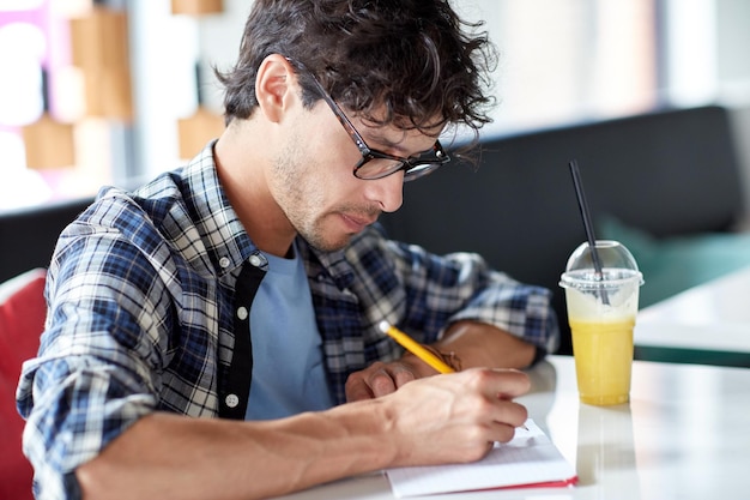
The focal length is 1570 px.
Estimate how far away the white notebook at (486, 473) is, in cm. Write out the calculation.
Edges: (387, 478), (571, 464)
Actual span ~ 17.9 cm
Apparent span = sqrt((571 - 387)**2 + (478 - 464)**2) = 185 px
Distance from the camera = focal length * actual span / apparent span = 1570 * 17.9 / 185 = 151.9 cm
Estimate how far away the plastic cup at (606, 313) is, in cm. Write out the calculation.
Edges: (601, 240), (601, 406)
Actual span ~ 18.7 cm
Apparent span = 406 - 240 = 166 px
Distance from the camera = focal length * actual span / apparent span = 1570 * 18.7 / 166 = 176.9 cm
